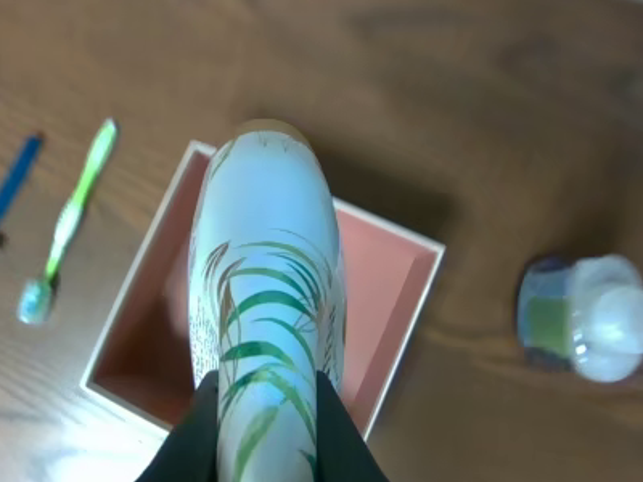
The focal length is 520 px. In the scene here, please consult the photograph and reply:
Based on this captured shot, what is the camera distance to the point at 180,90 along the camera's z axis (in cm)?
45.8

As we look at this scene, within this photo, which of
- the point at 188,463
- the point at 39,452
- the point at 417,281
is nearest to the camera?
the point at 188,463

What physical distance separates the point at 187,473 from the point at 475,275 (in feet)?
1.364

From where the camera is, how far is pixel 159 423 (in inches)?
13.99

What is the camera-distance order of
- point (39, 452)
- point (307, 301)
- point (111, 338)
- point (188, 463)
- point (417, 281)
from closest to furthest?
1. point (188, 463)
2. point (307, 301)
3. point (111, 338)
4. point (417, 281)
5. point (39, 452)

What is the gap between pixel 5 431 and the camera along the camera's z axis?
0.430 meters

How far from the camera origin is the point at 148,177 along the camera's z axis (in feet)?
1.480

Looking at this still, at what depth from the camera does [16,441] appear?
0.430 meters

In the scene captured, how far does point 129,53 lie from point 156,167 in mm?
112

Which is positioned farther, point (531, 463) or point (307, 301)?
point (531, 463)

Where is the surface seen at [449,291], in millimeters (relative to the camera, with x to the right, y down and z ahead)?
(104, 42, 450)

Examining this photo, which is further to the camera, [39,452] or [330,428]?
[39,452]

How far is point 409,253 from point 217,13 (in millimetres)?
275

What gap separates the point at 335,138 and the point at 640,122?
0.837 ft

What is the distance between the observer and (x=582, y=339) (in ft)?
1.128

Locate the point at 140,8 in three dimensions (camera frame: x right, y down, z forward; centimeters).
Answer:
(-16.9, -21.7, 46.3)

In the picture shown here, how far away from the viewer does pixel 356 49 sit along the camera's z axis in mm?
464

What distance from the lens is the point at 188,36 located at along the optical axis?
1.515ft

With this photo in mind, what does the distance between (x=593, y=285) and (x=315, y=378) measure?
31.2 centimetres

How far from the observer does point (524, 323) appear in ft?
1.392

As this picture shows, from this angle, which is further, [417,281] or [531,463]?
[531,463]

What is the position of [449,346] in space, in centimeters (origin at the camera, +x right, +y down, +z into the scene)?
(10.3, 8.6, 44.7)

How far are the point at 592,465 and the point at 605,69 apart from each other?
1.068ft
